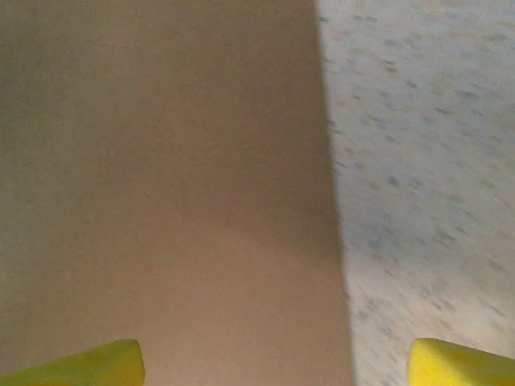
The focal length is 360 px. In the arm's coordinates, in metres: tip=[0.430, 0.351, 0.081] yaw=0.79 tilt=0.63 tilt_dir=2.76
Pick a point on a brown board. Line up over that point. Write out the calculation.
Brown board: at (154, 207)
Where the gripper would land: (313, 321)
Gap right in the picture ≈ -0.078 m
Gap up in the picture ≈ 0.053 m
Picture right, in the arm's axes = (cos(yaw), sin(yaw)) = (cos(0.79), sin(0.79)) = (0.704, 0.710)
Picture up, in the arm's axes = (-sin(yaw), cos(yaw)) = (-0.710, 0.704)
Move = gap right * picture right + gap up * picture up = -0.078 * (0.704, 0.710) + 0.053 * (-0.710, 0.704) = (-0.093, -0.018) m
Goal = tip + move = (0.430, 0.351) + (-0.093, -0.018) = (0.337, 0.333) m
Distance to move = sqrt((-0.093)^2 + (-0.018)^2) = 0.095 m
Lined up before moving (within 0.02 m)? 0.095 >= 0.02, so no
